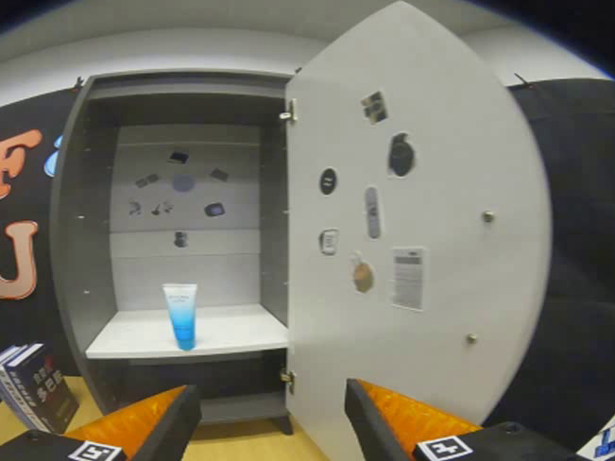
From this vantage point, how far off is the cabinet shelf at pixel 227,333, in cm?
Around 56.5 centimetres

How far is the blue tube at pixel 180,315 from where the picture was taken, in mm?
Around 429 millimetres

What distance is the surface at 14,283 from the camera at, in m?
Around 0.679 metres

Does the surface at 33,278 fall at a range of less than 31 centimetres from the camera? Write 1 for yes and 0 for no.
0

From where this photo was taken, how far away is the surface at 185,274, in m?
Around 0.745 metres

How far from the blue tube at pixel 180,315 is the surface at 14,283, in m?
Around 0.822 metres

